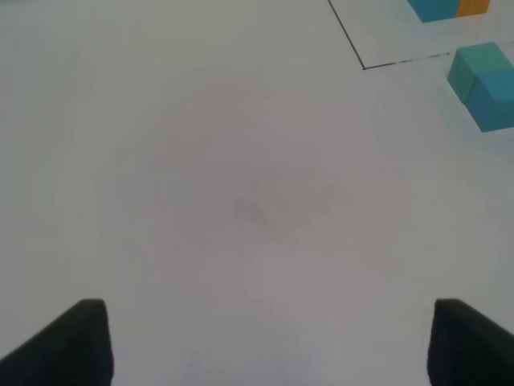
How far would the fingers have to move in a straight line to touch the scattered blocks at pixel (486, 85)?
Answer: 41.6 centimetres.
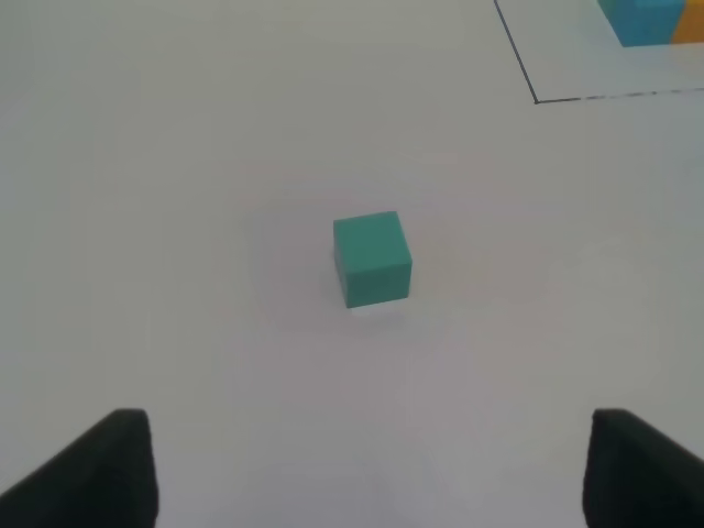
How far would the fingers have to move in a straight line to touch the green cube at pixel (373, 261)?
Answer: 26.0 centimetres.
